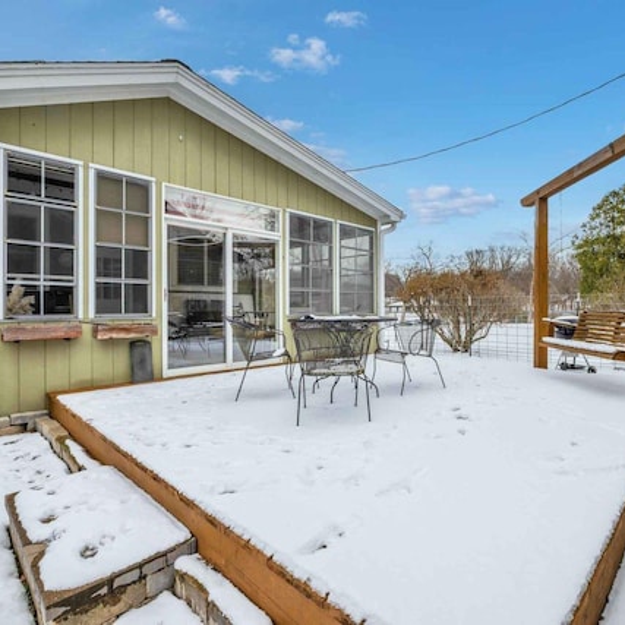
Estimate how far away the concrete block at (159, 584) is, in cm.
153.1
